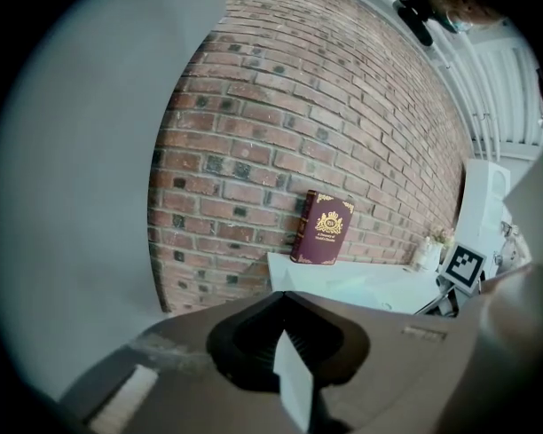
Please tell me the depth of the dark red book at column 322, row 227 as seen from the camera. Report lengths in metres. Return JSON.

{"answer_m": 0.372}

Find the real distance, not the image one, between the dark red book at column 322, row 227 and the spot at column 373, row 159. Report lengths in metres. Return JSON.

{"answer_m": 0.338}

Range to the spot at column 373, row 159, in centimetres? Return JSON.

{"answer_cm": 39.7}

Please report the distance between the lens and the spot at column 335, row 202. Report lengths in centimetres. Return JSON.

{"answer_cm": 36.2}

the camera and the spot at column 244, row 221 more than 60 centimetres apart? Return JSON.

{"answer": false}

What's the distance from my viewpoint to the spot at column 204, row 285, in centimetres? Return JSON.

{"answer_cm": 41.5}

